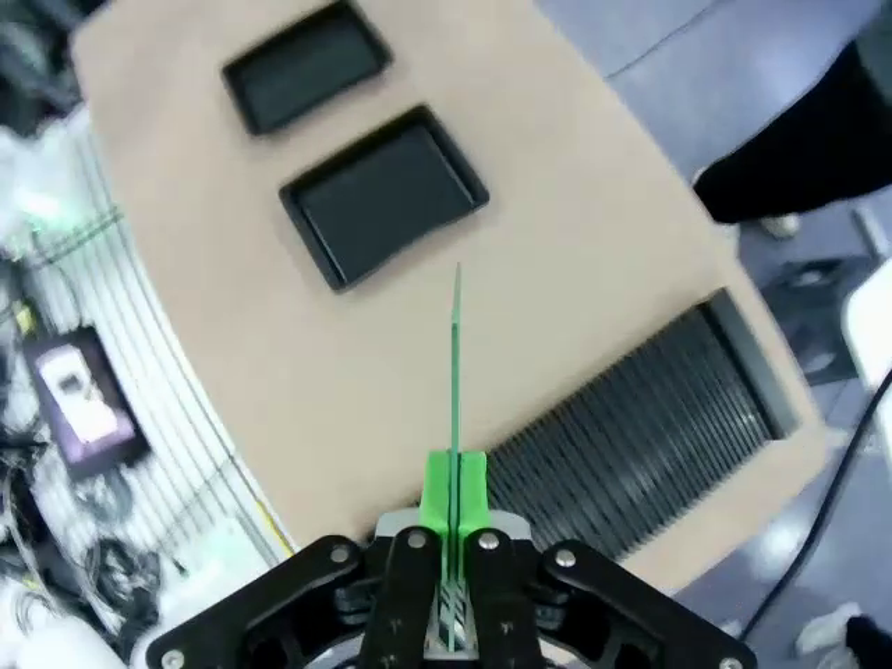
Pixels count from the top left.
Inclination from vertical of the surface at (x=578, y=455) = 89 degrees
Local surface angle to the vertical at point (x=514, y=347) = 90 degrees
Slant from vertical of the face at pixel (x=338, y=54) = 90 degrees
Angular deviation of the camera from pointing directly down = 5 degrees
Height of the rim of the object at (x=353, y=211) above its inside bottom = 1 inch
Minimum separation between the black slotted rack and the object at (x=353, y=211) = 8 inches
